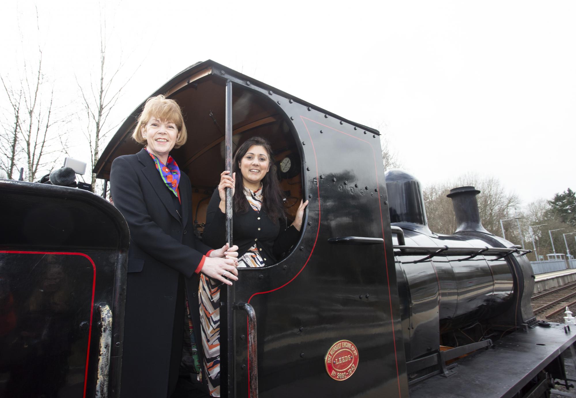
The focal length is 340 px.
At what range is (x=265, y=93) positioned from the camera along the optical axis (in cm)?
176

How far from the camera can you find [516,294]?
468 centimetres

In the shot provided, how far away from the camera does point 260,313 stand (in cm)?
149

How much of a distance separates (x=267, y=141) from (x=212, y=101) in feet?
1.33

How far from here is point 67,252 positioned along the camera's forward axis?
3.19ft

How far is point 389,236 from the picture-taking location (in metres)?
2.29

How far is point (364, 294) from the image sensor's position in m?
1.96

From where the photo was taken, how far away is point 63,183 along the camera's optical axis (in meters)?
1.37

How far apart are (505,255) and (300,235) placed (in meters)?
4.29

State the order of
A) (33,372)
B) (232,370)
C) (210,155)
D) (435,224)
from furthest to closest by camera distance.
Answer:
(435,224), (210,155), (232,370), (33,372)

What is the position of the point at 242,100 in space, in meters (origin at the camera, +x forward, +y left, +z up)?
(1.99, 0.27, 0.58)

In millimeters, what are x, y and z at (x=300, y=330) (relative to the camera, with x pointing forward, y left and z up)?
(1617, -61, -623)

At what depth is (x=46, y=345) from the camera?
913 mm

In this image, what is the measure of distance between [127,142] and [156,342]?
1.52 meters

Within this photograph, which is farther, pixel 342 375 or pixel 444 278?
pixel 444 278

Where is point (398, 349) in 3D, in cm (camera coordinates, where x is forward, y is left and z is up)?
(210, -68, -93)

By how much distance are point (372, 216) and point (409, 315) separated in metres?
1.12

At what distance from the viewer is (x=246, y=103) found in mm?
2034

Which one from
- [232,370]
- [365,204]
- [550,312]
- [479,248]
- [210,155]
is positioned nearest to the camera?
[232,370]

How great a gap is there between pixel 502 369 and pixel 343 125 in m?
2.70

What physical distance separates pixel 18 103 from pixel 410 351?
28.0 ft

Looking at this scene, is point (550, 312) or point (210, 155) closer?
point (210, 155)

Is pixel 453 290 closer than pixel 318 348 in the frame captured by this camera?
No
